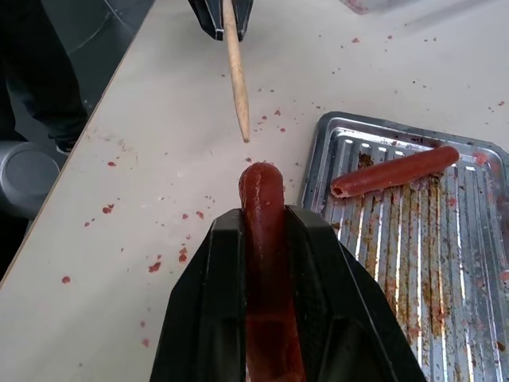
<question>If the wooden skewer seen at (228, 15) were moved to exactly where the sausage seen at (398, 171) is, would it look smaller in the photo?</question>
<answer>yes</answer>
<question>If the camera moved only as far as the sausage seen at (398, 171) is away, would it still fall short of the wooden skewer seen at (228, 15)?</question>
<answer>no</answer>
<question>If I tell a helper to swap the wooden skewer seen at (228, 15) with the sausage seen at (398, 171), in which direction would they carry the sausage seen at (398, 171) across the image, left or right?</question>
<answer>left</answer>
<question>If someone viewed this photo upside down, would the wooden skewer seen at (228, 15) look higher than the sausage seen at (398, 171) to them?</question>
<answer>no</answer>
